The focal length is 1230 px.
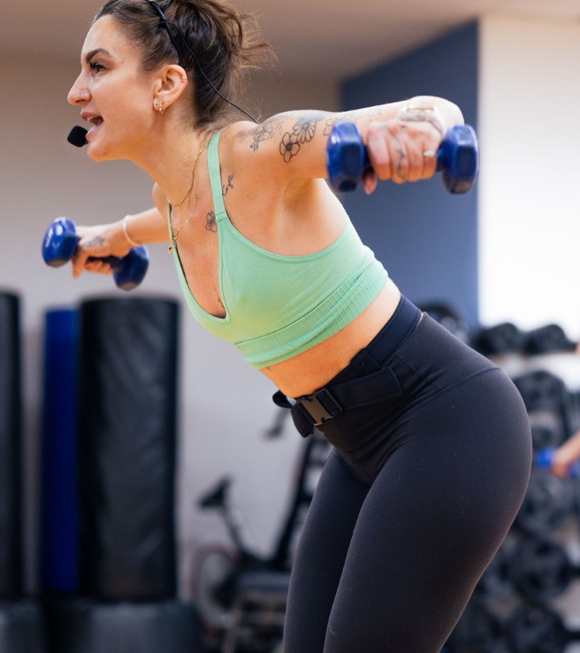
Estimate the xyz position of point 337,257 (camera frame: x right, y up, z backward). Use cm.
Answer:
(7, 10, -172)

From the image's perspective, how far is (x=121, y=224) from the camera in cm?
230

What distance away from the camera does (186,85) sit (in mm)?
1847

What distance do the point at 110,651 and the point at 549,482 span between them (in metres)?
1.92

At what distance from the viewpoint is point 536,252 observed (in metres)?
5.28

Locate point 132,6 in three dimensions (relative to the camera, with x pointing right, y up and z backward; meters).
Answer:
(-0.24, 0.48, -1.86)

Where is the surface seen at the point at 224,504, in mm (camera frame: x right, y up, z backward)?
(-294, -795, -5464)

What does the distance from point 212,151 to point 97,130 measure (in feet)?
0.67

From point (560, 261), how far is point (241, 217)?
3847 millimetres

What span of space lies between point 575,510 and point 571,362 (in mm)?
654

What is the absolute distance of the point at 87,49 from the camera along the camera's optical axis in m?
1.87

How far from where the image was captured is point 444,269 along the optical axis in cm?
543

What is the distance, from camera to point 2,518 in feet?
16.4

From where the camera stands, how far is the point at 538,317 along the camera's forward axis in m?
5.29

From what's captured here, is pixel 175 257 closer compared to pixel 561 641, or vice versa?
pixel 175 257

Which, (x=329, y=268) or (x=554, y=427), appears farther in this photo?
(x=554, y=427)

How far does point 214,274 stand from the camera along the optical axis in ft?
5.87

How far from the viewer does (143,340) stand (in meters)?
5.25

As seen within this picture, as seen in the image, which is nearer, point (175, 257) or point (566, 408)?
point (175, 257)

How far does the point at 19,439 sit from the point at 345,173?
3984mm

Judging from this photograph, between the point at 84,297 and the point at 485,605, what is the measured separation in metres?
2.13
